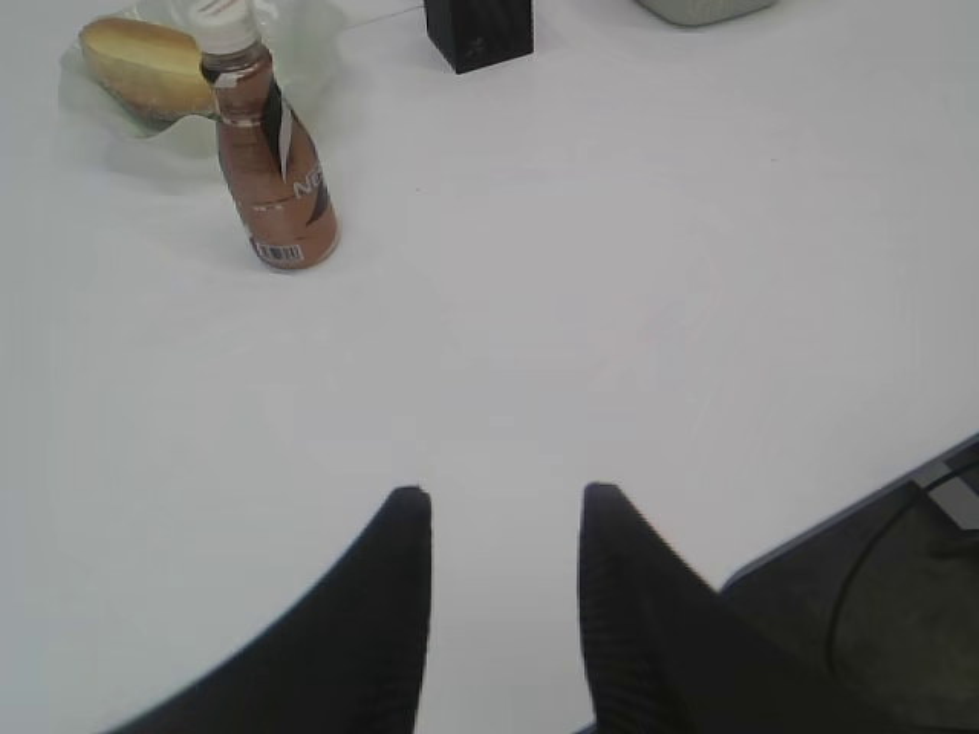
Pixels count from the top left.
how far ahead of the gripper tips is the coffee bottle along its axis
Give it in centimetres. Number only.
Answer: 33.8
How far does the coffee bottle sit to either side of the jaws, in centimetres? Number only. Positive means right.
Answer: -13.1
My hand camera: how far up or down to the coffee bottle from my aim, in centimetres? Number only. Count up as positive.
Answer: 1.9
